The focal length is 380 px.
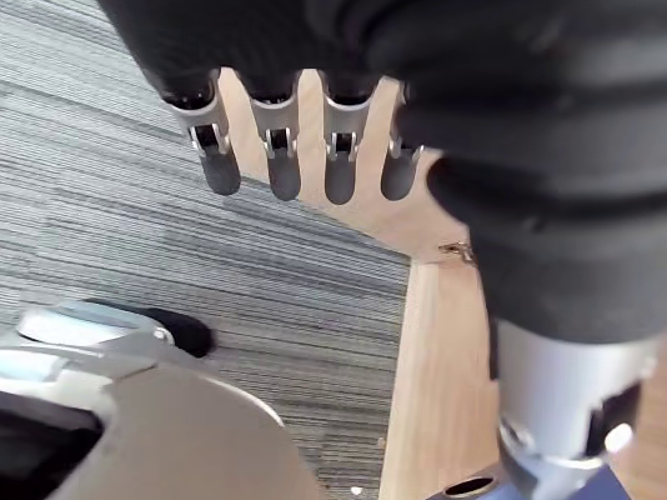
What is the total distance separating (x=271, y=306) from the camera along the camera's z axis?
2.033 feet

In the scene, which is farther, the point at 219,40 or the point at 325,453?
the point at 325,453

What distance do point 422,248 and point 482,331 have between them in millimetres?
211

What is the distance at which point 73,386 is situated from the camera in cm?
12.9

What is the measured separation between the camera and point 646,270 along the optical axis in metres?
0.046

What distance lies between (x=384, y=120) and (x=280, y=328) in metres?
0.393

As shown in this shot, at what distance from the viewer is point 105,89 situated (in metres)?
0.575

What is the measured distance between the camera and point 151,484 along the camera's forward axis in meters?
0.086

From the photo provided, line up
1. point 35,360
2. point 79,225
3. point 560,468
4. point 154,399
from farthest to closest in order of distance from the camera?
1. point 79,225
2. point 35,360
3. point 154,399
4. point 560,468

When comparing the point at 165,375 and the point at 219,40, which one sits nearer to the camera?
the point at 219,40

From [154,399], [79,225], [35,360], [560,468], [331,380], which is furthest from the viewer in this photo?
[331,380]

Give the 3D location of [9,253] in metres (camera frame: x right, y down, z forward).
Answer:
(-0.436, 0.004, 0.503)

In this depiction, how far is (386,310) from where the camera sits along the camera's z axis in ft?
2.281

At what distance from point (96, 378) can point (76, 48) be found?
2.071 ft

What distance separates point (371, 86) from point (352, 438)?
0.643 meters

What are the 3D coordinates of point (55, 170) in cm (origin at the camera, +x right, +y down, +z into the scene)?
(-39.5, -11.2, 53.6)

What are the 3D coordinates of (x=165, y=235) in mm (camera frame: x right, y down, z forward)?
(-258, -22, 577)

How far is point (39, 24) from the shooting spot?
1.817 ft

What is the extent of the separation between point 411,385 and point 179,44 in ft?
2.151

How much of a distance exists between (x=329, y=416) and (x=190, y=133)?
23.39 inches

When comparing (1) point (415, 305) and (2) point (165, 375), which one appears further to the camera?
(1) point (415, 305)

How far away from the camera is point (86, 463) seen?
8.7cm

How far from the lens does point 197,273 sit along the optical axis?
23.09 inches
